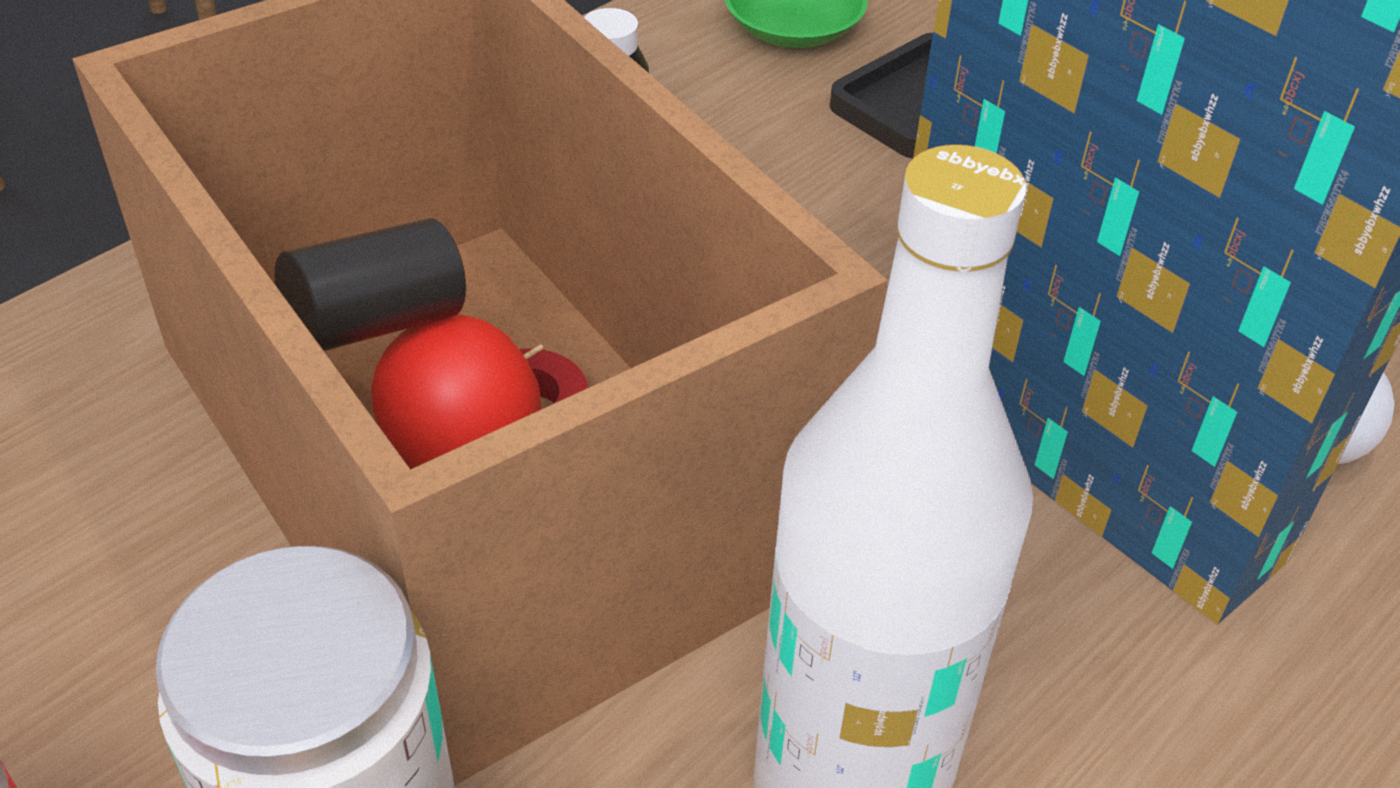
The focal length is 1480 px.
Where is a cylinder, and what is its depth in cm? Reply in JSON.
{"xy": [373, 282], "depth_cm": 59.7}
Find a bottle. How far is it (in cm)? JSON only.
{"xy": [902, 511], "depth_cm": 41.8}
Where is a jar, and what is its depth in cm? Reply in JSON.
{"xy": [301, 678], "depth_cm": 45.0}
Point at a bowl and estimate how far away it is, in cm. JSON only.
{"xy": [797, 20], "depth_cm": 97.3}
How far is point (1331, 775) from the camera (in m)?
0.596
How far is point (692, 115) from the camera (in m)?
0.611
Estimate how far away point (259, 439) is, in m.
0.618
